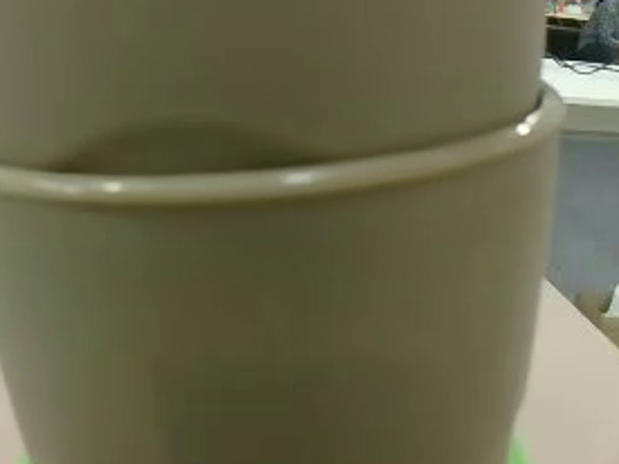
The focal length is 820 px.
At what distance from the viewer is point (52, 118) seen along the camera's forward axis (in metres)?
0.06

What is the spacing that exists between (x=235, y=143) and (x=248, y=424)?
2.7 cm

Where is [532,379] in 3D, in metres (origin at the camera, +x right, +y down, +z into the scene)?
(0.163, 0.107, 0.566)

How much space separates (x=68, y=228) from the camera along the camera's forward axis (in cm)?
6.6

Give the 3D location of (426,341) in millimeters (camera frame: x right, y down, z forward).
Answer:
(11, 10, 74)

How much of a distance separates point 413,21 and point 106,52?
0.081 ft

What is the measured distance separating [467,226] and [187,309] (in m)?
0.03

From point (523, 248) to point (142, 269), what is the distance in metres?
0.04

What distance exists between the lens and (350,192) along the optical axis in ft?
0.21

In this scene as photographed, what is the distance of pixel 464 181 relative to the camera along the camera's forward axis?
0.225 ft

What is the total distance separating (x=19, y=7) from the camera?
61 millimetres

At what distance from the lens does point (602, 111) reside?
6.243ft

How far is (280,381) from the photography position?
0.234ft

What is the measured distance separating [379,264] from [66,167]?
1.10 inches

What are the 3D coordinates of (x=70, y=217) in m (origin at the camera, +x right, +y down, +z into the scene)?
(-0.020, -0.001, 0.065)

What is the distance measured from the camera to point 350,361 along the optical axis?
0.234 feet

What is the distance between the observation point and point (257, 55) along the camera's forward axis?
0.199 ft
